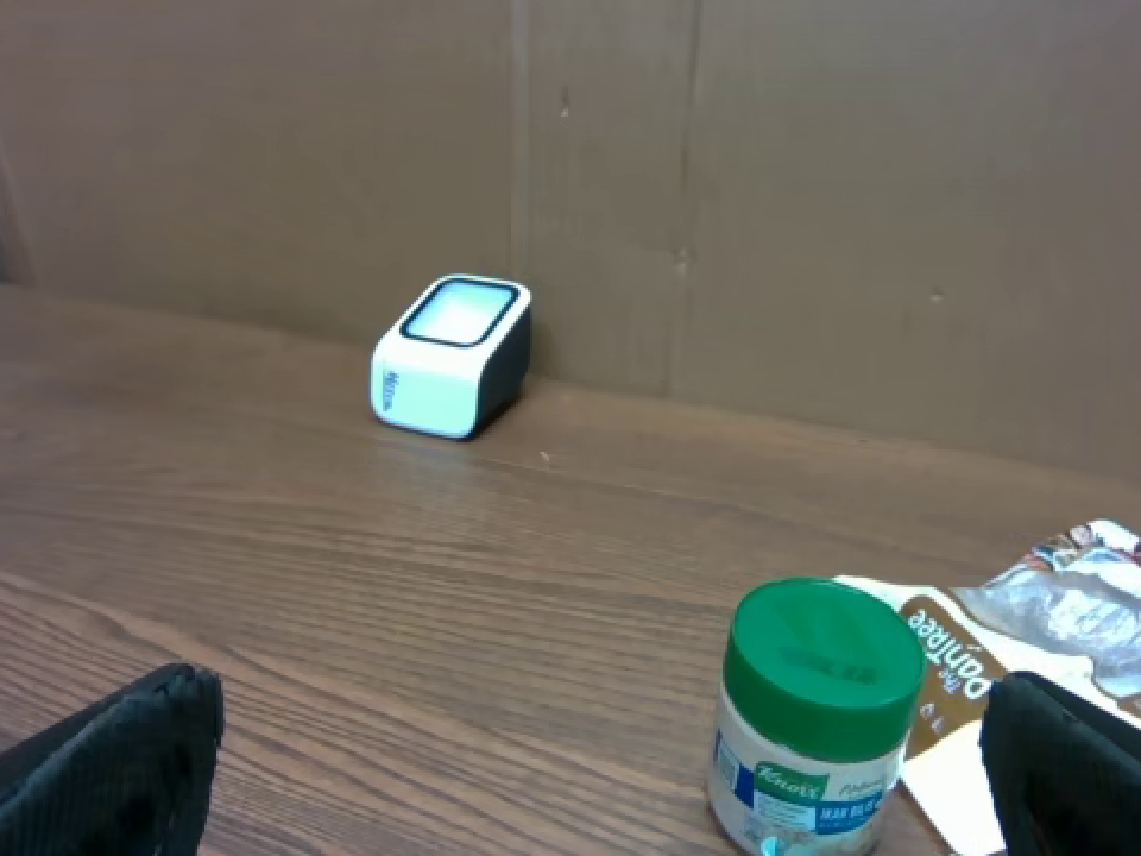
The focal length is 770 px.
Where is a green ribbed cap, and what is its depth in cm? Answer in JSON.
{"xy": [823, 652], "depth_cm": 25.7}
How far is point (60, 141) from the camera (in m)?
0.815
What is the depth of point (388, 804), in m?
0.291
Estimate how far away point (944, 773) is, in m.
0.299
